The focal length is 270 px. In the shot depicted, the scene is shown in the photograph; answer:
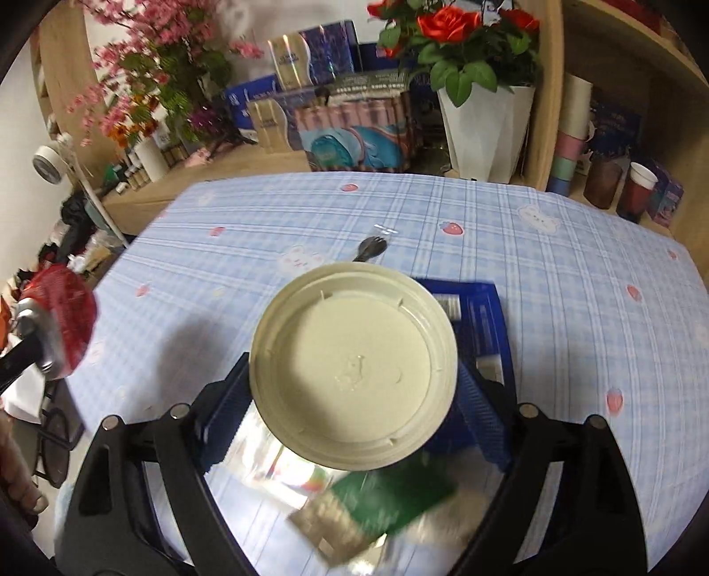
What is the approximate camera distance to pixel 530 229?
0.984ft

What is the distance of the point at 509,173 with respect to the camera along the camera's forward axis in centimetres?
39.8

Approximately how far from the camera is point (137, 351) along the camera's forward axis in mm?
265

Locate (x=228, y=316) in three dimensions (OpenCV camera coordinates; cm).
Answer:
(-14.2, 3.6, 28.1)

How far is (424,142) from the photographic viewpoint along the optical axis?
53.6 cm

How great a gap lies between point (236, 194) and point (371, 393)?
0.502m

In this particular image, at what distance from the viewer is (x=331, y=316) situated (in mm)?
121

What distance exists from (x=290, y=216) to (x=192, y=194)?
0.357 m

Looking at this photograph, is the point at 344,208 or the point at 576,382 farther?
the point at 344,208

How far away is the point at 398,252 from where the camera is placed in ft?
0.997

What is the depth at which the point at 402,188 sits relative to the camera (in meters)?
0.394

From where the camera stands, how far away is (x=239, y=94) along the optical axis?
0.667 m

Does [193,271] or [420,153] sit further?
[420,153]

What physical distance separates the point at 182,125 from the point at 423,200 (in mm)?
953

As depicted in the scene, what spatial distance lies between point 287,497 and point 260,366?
0.440 ft

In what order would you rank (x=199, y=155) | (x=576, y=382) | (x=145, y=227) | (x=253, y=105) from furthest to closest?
(x=145, y=227), (x=199, y=155), (x=253, y=105), (x=576, y=382)

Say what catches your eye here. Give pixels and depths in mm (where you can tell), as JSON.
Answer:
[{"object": "can", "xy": [62, 319]}, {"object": "packet", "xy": [385, 501], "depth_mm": 121}, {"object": "black spork", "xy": [370, 248], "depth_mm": 312}, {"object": "table", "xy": [554, 275], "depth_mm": 247}, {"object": "lid", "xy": [352, 366], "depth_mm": 111}, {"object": "box", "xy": [483, 328], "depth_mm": 184}]

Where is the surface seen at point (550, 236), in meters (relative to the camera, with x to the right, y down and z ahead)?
(0.256, -0.062, 0.287)
